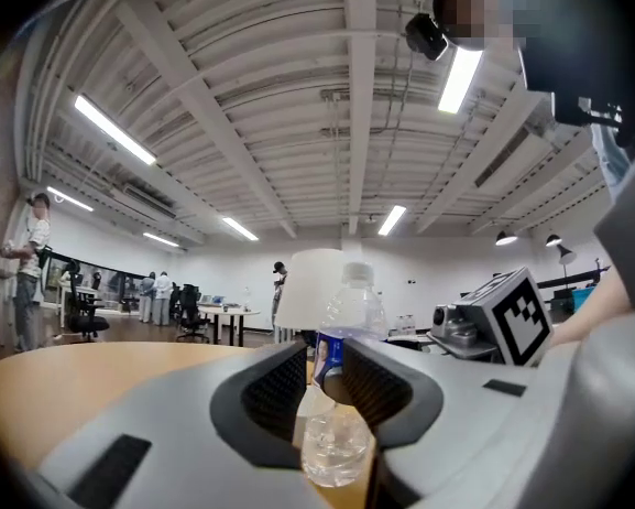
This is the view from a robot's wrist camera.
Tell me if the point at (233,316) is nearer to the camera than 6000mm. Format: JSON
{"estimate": true}
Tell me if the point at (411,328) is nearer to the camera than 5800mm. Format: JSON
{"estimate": true}
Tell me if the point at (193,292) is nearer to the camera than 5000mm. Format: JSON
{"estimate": true}
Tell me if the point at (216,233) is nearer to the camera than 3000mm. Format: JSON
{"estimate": false}
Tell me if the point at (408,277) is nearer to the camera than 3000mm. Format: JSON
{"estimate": false}
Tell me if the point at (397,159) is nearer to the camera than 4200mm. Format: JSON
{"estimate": true}
